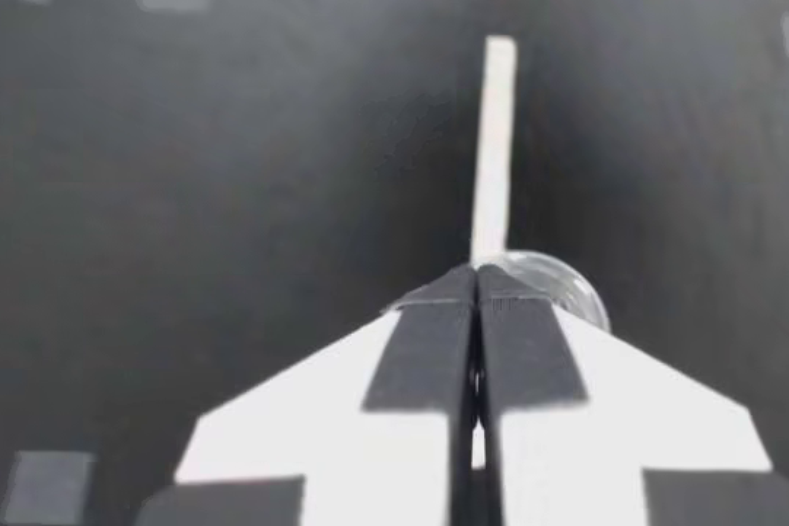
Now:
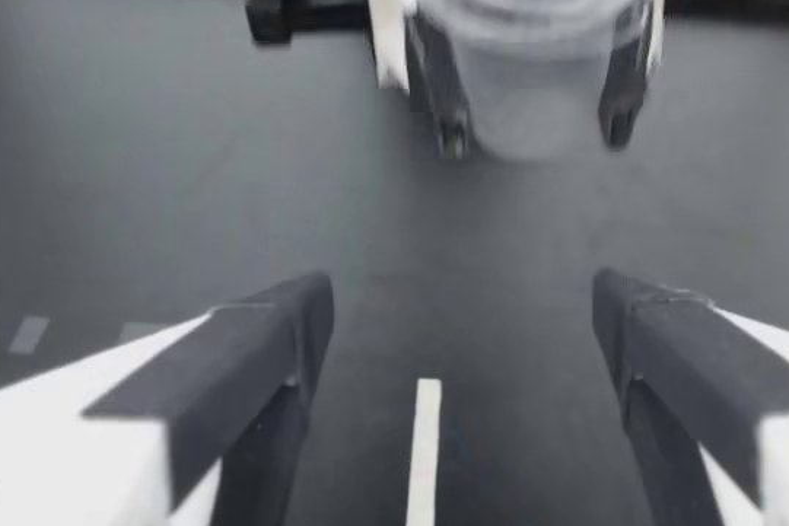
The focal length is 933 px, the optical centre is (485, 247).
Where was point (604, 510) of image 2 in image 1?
[697, 187]
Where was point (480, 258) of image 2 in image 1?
out of view
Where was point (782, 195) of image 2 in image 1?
out of view
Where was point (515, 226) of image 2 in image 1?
out of view
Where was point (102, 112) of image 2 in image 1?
out of view
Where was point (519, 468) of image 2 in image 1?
[602, 138]
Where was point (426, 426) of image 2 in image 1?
[496, 88]
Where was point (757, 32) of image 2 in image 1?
out of view
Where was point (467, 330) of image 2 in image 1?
out of view
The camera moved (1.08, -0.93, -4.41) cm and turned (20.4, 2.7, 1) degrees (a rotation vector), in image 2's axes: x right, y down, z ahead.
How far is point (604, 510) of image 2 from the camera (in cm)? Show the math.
Same point in image 1: (697, 187)
Lens distortion: small
Without the rotation = (697, 187) rotated by (-20.4, -2.7, -1) degrees = (660, 523)
Disparity in x = 660 - 604 = 56 px
Pixels from centre = 660 - 485 = 175 px
Depth = (focal length * move right - pixels from centre * move ahead) / disparity = (933 * 1.08 - 175 * (-4.41)) / 56 = (1007.64 - (-771.75)) / 56 = 1779.39 / 56 = 31.8 cm
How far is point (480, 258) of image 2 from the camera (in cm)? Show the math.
Same point in image 1: out of view, so can't triangulate
Depth ~ 40.6 cm
